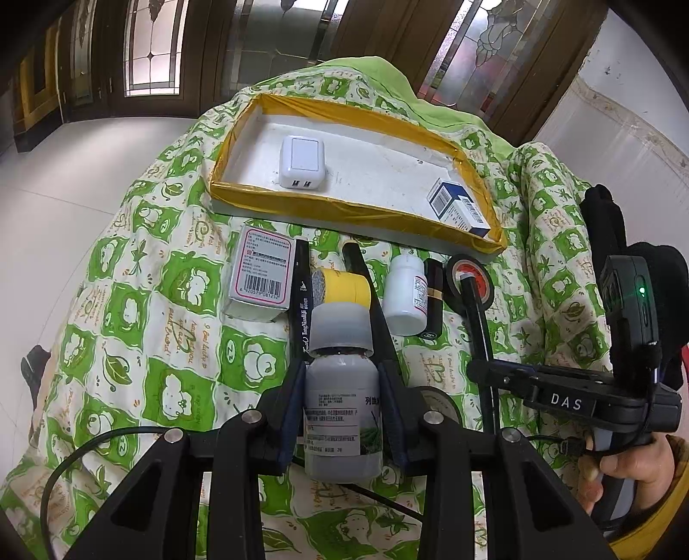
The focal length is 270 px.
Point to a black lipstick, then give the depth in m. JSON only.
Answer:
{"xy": [434, 297], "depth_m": 0.213}

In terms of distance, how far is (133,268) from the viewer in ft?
0.46

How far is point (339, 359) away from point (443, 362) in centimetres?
12.5

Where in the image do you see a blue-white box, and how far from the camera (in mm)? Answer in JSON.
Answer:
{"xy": [458, 206], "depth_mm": 251}

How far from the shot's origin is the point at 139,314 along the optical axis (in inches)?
5.14

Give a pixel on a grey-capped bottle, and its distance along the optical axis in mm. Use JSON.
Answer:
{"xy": [342, 387], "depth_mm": 101}

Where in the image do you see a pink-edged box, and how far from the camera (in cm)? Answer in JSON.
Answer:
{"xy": [262, 275], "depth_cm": 14.2}

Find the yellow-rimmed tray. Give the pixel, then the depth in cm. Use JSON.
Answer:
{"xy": [344, 211], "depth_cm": 19.9}

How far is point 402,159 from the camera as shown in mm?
326

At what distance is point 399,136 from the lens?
31.3cm

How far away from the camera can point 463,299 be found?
0.22m

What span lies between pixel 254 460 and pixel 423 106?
65.9 cm

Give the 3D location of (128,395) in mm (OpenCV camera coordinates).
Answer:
(-126, 58, 111)

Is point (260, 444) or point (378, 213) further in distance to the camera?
point (378, 213)

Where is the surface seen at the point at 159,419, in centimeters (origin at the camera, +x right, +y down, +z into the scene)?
(-10.4, 7.0, 11.3)

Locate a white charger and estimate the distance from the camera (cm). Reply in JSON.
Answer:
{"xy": [301, 163], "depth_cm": 21.2}

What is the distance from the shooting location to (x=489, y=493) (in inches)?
2.09

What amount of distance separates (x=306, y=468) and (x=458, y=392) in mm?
139

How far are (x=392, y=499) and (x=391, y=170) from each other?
341 millimetres

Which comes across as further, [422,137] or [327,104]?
[422,137]

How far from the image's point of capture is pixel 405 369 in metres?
0.19

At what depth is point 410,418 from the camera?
7.7 cm

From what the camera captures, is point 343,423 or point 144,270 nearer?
point 343,423
